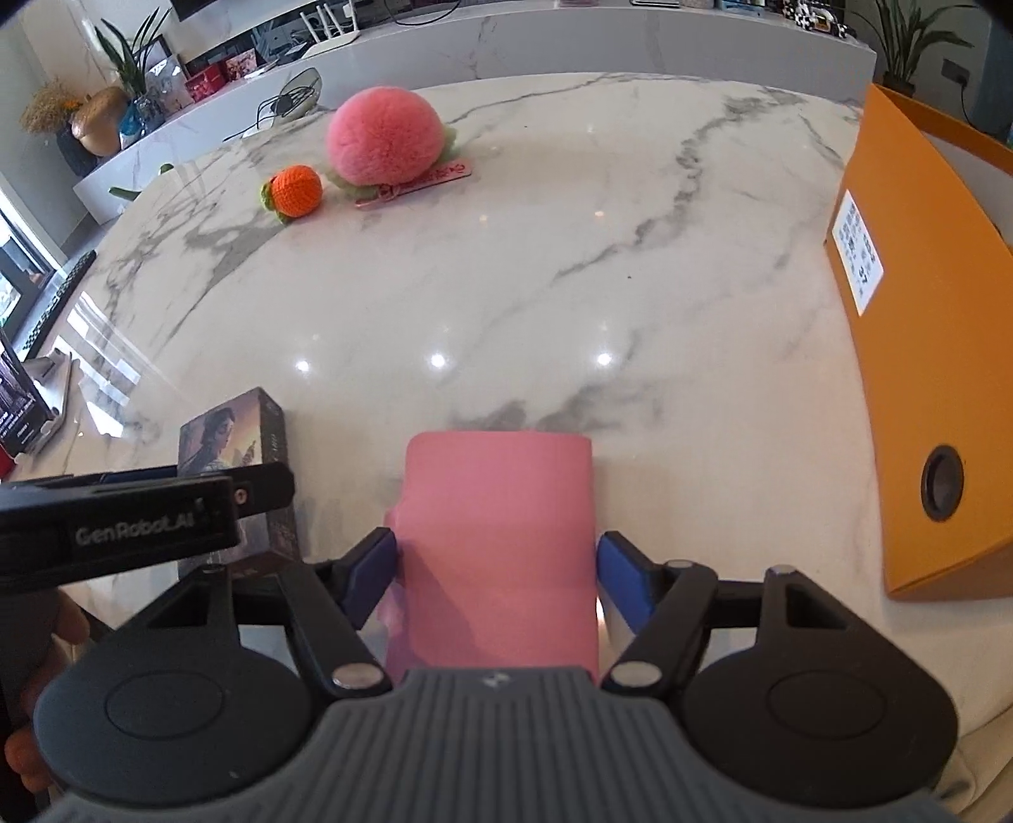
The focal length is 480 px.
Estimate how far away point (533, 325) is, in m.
0.231
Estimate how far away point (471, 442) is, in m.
0.152
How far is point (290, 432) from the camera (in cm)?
22.5
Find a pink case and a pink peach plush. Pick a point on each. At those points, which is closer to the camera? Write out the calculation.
Pink case: at (490, 521), depth ≈ 13.9 cm
Pink peach plush: at (385, 135), depth ≈ 26.2 cm
Comparison: 13.9 < 26.2
Answer: pink case
